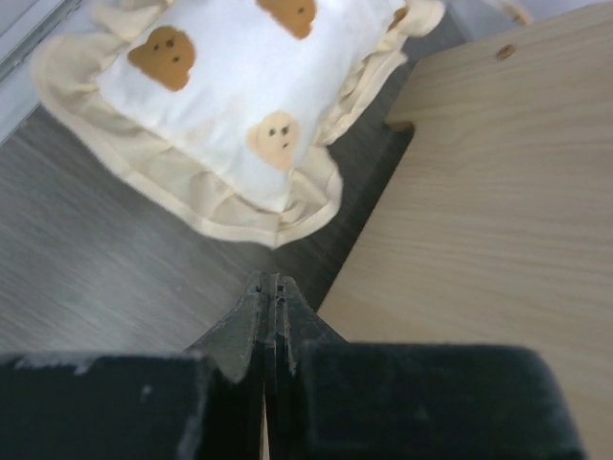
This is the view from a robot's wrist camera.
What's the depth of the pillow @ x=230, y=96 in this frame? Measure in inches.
9.7in

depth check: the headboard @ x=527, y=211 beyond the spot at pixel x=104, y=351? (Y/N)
N

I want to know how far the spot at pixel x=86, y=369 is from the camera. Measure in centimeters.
3.2cm

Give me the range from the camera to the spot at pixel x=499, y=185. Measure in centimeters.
24.3cm

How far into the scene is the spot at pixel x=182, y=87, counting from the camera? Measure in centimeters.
23.8cm

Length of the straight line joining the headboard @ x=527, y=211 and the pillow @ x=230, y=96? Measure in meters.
0.177m

